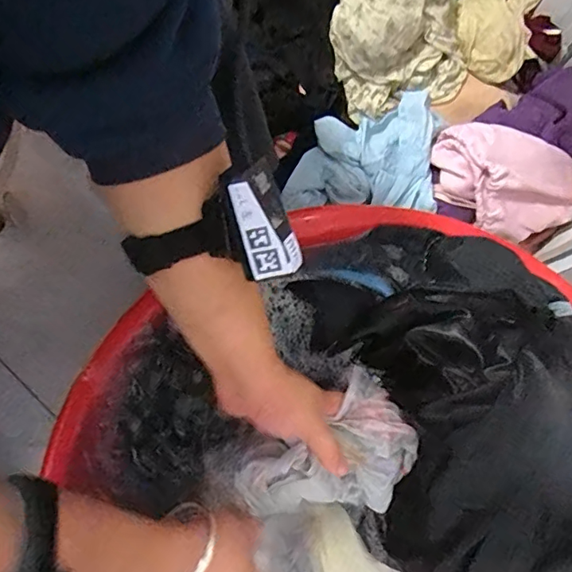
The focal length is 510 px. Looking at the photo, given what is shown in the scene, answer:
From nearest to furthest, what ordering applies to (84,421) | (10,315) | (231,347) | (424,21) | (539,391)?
(231,347)
(539,391)
(84,421)
(424,21)
(10,315)

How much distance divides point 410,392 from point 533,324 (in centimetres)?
13.5

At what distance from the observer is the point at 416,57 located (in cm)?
61.4

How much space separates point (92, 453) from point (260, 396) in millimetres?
195

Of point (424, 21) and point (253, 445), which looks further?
point (424, 21)

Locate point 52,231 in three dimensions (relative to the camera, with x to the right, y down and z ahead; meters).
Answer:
(-0.329, -0.077, 0.719)

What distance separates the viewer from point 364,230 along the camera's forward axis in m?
0.50

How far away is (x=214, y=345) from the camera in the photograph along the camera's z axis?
35.0 centimetres

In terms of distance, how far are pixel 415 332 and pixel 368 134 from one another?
0.26 metres

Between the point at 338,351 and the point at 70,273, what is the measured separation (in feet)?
1.42

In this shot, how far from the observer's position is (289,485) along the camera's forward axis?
1.389 feet

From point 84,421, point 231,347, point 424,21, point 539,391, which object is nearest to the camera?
point 231,347

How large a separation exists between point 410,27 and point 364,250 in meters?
0.28

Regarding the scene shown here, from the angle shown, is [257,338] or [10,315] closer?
[257,338]

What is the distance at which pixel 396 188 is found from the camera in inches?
23.68

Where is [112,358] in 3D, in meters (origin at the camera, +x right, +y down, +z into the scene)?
(-0.157, 0.066, 0.460)

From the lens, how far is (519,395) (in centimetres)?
39.2

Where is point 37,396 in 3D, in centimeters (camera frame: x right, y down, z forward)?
(-31.9, 14.2, 65.3)

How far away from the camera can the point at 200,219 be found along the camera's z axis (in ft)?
0.99

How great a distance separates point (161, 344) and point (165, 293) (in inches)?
5.44

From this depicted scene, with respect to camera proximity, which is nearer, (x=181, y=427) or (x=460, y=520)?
(x=460, y=520)

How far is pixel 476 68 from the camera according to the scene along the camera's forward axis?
2.080 feet

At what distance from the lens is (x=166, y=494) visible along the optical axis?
46.0cm
